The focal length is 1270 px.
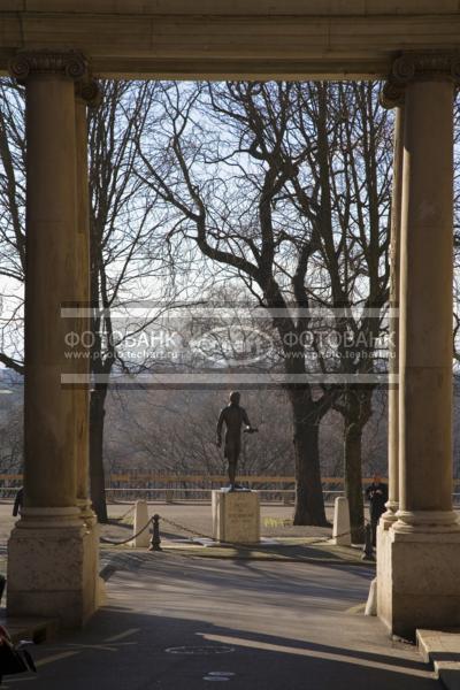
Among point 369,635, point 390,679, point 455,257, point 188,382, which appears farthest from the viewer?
point 188,382

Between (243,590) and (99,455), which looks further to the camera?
(99,455)

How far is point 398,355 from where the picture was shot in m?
17.2

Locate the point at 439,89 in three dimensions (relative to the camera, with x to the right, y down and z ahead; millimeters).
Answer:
(2648, -3228, 16031)

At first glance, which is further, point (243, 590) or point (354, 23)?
point (243, 590)

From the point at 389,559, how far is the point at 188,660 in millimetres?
3457

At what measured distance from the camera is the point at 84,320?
55.5 ft

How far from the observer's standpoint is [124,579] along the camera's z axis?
24969 mm

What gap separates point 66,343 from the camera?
16062mm

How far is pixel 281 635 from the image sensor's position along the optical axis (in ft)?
50.3

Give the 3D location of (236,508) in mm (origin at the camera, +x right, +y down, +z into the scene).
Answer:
(166, 4312, 33438)

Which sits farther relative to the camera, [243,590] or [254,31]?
[243,590]

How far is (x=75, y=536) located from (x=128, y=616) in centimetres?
198

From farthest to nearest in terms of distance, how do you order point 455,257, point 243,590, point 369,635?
1. point 455,257
2. point 243,590
3. point 369,635

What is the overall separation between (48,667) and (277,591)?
10.3 meters

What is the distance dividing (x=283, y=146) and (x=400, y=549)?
20863 mm

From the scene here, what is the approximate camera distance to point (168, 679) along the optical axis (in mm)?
12055

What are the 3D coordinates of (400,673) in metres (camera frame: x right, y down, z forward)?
(1.72, 3.31, 12.80)

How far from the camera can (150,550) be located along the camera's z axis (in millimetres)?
31422

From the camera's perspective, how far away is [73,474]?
16125mm

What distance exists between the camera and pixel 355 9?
637 inches

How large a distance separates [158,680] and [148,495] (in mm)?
58056

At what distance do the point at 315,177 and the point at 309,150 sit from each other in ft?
2.46
